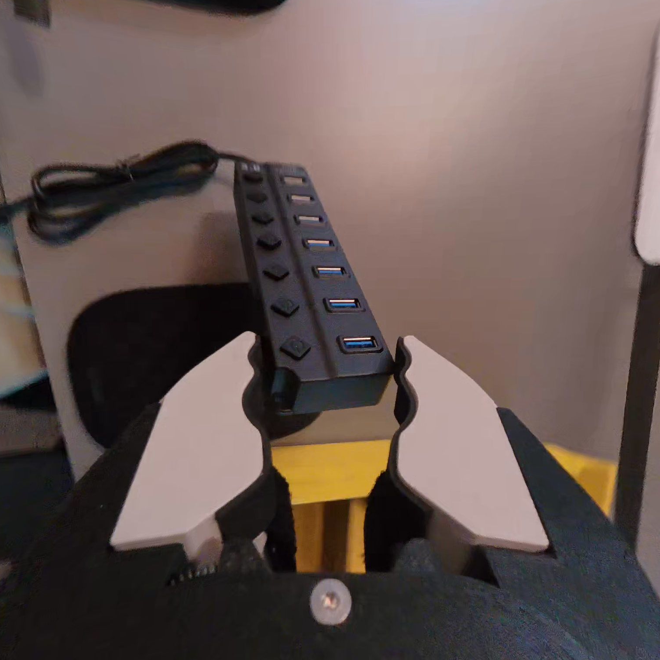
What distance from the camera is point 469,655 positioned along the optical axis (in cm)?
4.1

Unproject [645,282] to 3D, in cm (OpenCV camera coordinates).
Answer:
(34.4, -4.9, 39.1)

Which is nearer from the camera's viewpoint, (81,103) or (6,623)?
(6,623)

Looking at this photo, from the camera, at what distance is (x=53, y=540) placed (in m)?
0.06

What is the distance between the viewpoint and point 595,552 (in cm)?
5.7

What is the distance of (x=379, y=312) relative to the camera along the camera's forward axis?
31.1 centimetres

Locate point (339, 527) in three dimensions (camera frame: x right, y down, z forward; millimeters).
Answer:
(8, 170, 286)

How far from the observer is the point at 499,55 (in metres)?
0.31

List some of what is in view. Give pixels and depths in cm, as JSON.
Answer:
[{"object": "white desk", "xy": [455, 122], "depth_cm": 30.9}]

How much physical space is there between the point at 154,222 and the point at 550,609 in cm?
28.5

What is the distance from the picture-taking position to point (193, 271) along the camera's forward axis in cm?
26.7

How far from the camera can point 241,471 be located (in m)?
0.07

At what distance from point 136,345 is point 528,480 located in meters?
0.25

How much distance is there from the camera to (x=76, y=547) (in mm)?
57

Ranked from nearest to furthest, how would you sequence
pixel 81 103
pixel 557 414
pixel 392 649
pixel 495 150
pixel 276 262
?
pixel 392 649 → pixel 276 262 → pixel 81 103 → pixel 495 150 → pixel 557 414

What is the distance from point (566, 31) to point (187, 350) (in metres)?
0.41

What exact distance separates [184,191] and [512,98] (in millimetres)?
284

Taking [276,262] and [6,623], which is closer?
[6,623]
